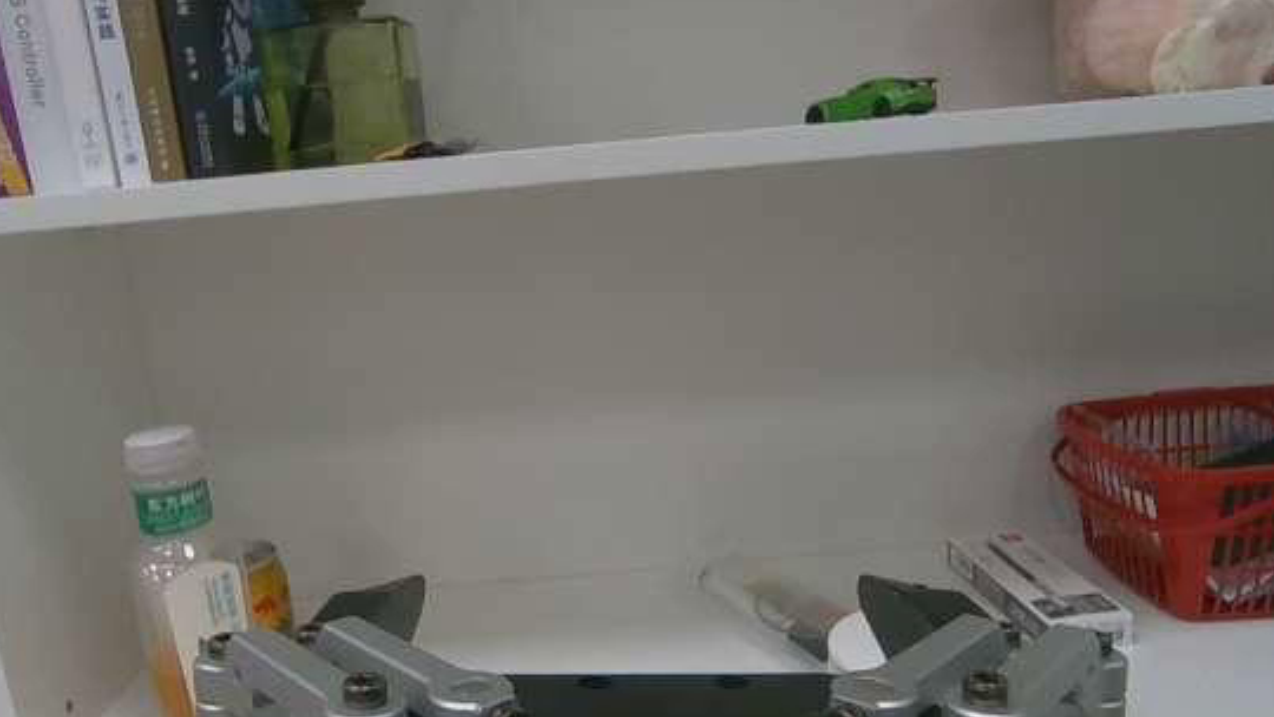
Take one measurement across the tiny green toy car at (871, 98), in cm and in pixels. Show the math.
Actual size ≈ 7.2 cm
Edge pixels: (815, 104), (935, 93)
Size in the image = √((935 − 815)² + (104 − 93)²) = 121 px
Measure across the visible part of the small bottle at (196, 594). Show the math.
Actual size ≈ 6.0 cm
Edge pixels: (135, 600), (243, 590)
Size in the image = √((243 − 135)² + (600 − 590)²) = 108 px
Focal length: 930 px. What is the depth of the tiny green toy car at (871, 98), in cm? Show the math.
Depth = focal length × actual size / size in the image = 930 × 7.2 / 121 = 55.3 cm
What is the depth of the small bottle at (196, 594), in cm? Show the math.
Depth = focal length × actual size / size in the image = 930 × 6.0 / 108 = 51.7 cm
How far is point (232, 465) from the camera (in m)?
0.76
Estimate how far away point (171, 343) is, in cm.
73.2
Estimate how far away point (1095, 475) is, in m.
0.68
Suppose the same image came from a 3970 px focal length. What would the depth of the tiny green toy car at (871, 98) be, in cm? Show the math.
Depth = focal length × actual size / size in the image = 3970 × 7.2 / 121 = 236.2 cm
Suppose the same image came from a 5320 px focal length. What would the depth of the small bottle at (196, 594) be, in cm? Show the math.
Depth = focal length × actual size / size in the image = 5320 × 6.0 / 108 = 295.6 cm
